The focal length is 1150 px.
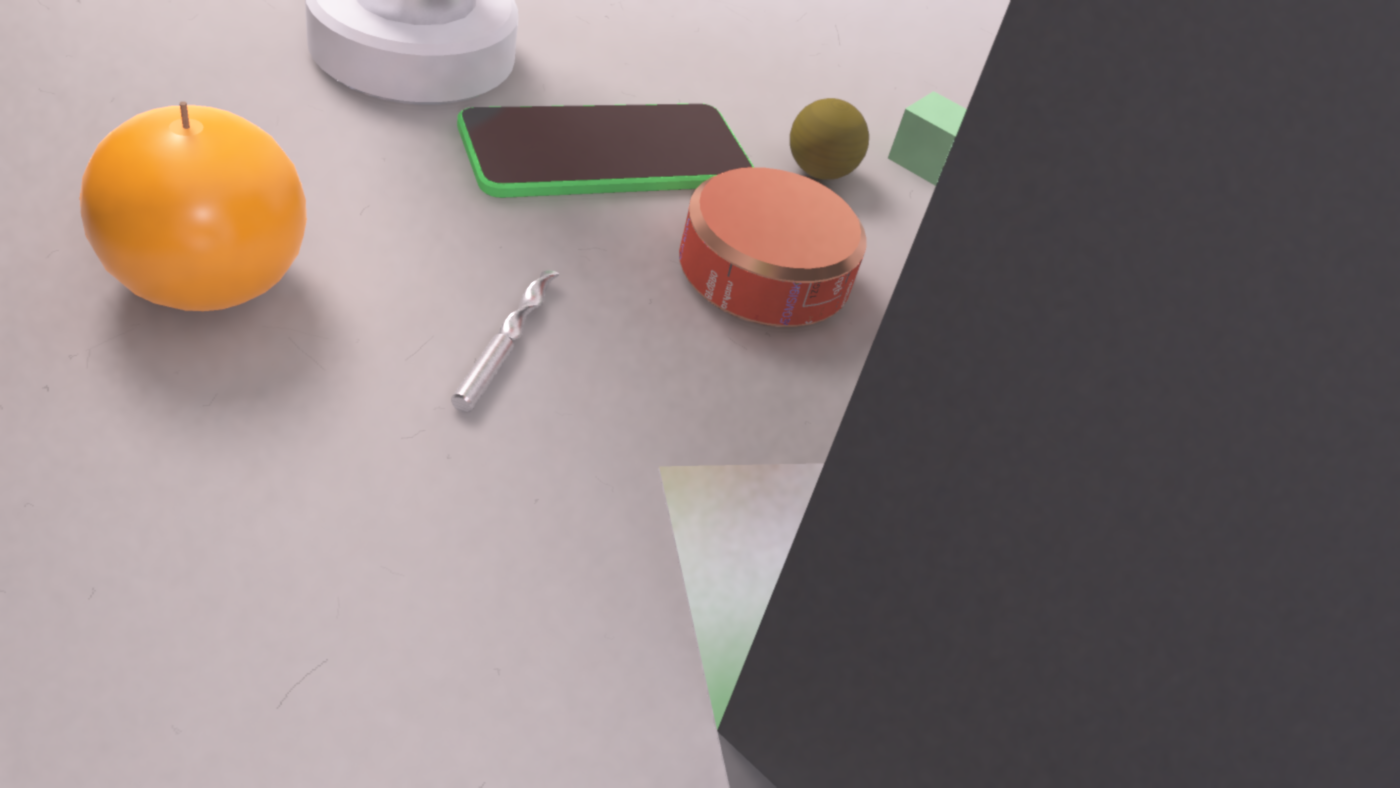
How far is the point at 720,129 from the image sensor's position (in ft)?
2.06

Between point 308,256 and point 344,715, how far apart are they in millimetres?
225

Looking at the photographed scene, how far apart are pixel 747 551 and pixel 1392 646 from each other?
0.823 feet

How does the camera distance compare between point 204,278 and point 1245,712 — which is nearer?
point 1245,712

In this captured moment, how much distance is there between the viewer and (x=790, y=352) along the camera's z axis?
52.1cm

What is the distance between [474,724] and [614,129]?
0.35 meters

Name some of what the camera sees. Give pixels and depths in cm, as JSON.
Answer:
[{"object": "ball", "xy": [829, 138], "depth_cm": 59.7}, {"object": "phone", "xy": [597, 148], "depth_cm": 59.3}]

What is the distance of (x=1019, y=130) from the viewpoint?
8.29 inches

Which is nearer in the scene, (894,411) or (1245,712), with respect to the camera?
(1245,712)

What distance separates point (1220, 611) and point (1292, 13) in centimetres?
11.4

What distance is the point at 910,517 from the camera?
0.27 meters

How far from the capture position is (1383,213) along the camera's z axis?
17.6 centimetres

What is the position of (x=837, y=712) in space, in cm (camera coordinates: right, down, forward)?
(3.9, 9.0, 32.6)

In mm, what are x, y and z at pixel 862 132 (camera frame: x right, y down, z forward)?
(85, -137, 604)

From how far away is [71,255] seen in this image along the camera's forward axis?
18.74 inches

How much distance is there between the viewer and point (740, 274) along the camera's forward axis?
0.51 metres

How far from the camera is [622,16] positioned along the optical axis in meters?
0.72

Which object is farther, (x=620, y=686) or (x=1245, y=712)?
(x=620, y=686)
